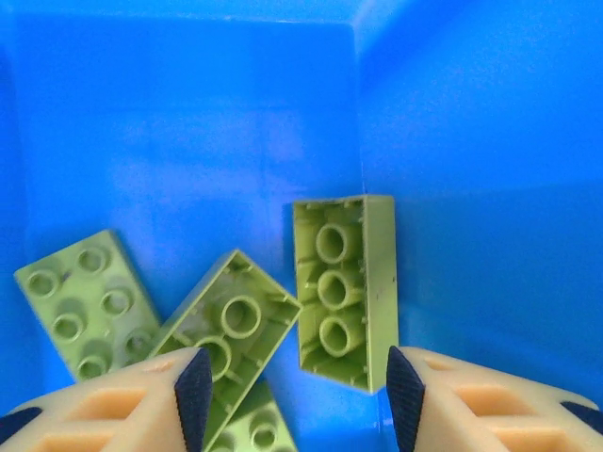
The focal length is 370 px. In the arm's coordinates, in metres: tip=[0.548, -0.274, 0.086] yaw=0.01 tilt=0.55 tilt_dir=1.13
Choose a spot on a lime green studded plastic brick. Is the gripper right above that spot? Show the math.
Lime green studded plastic brick: pixel (344, 237)
Going straight down, the gripper lands at: (272, 333)
Gap right in the image: about 0.023 m
Gap up in the image: about 0.033 m
Image right, in the arm's axes = (cos(yaw), sin(yaw)) = (cos(0.01), sin(0.01)) = (1.000, 0.010)
Image up, in the arm's axes = (-sin(yaw), cos(yaw)) = (-0.010, 1.000)
Move = gap right * image right + gap up * image up = 0.023 * (1.000, 0.010) + 0.033 * (-0.010, 1.000) = (0.023, 0.033) m
Goal = tip + move = (0.548, -0.274) + (0.023, 0.033) = (0.571, -0.241) m
Length of the move = sqrt(0.023^2 + 0.033^2) = 0.040 m
Lined up (within 0.02 m)? 0.040 >= 0.02, so no
